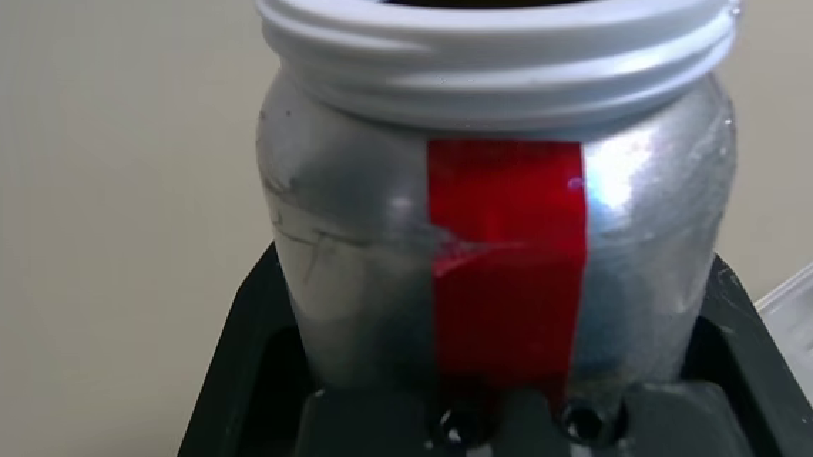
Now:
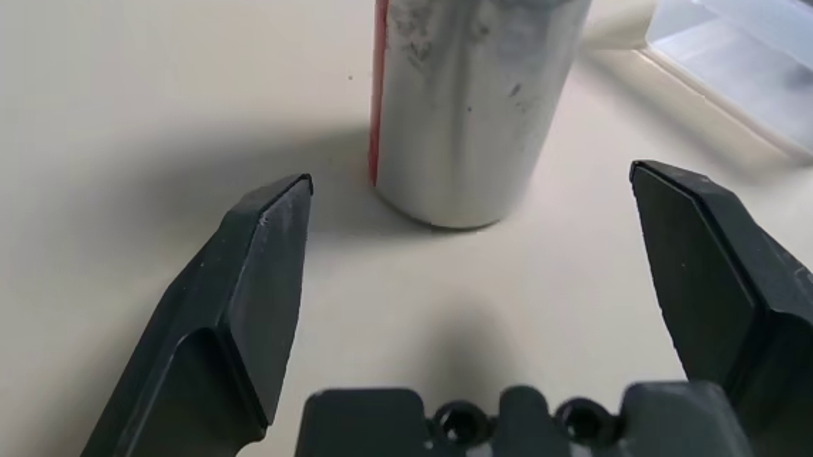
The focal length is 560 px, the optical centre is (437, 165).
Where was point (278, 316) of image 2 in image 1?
on the gripper
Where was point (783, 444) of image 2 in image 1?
on the gripper
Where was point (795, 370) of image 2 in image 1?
on the gripper
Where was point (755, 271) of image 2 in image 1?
on the gripper
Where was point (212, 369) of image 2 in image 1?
on the gripper
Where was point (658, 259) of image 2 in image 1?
on the gripper
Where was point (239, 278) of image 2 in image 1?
on the gripper
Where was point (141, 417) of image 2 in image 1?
on the gripper
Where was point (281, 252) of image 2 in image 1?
on the gripper
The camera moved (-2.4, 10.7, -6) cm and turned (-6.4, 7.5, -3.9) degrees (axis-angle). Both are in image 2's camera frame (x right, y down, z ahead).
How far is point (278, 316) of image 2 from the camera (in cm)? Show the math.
Match in image 1: it moves with the camera, so can't triangulate
Depth by eye ~ 9.7 cm
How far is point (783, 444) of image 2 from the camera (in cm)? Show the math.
Match in image 1: it moves with the camera, so can't triangulate
Depth by eye ~ 7.4 cm
